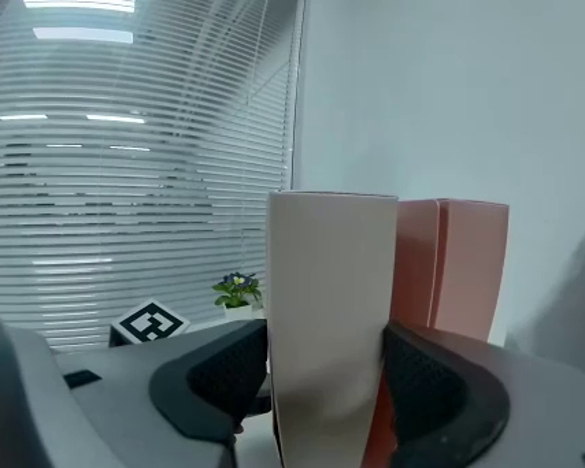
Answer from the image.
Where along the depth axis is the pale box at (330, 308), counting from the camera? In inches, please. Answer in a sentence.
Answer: It's roughly 3.1 inches from the lens.
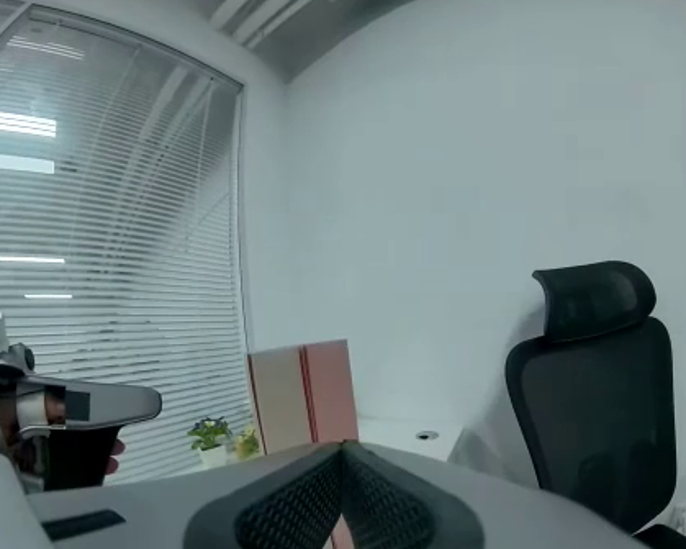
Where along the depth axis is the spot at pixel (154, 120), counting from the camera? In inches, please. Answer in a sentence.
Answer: It's roughly 29.0 inches from the lens.
